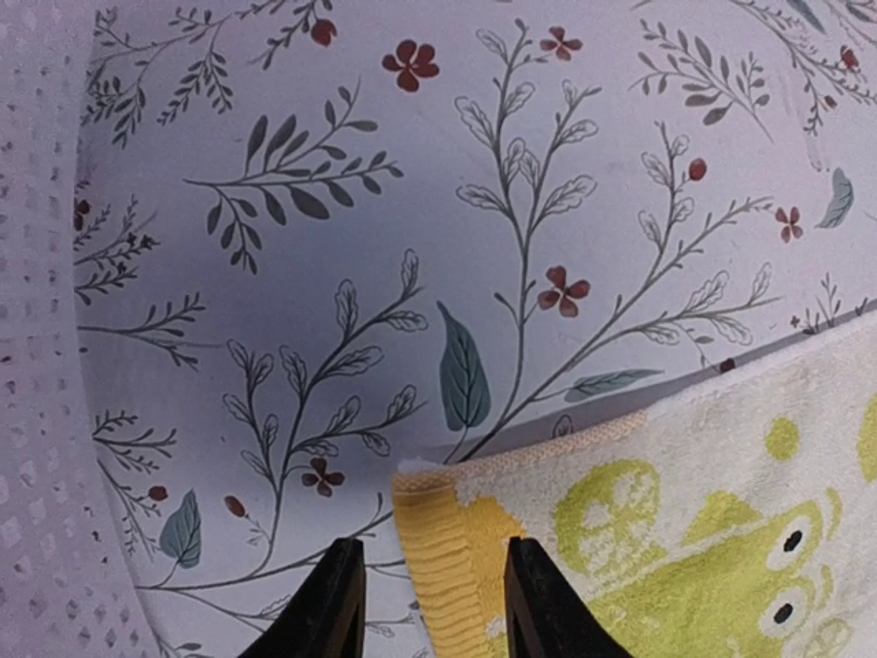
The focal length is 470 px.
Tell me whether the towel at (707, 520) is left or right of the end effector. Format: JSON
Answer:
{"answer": "right"}
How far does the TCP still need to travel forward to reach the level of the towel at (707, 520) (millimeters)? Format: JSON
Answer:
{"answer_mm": 23}
